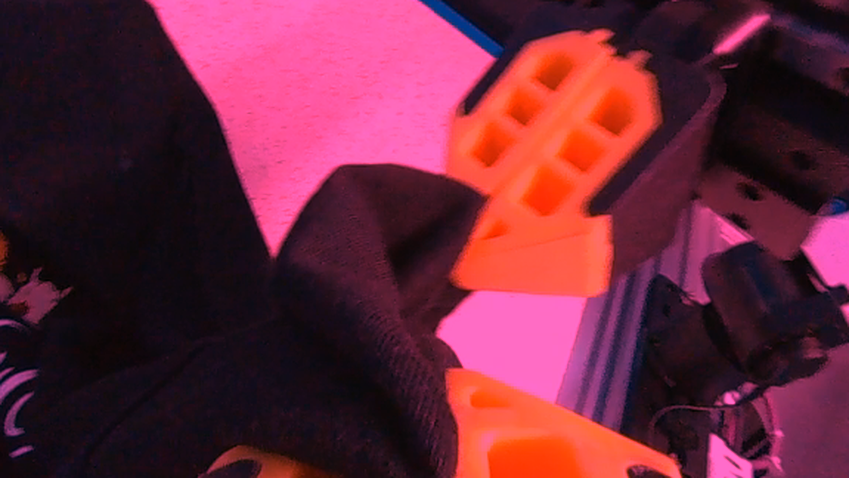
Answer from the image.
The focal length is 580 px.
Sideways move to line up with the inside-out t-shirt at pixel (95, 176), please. Left by 0.18 metres
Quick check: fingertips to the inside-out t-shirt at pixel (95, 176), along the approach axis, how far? Roughly 0.20 metres
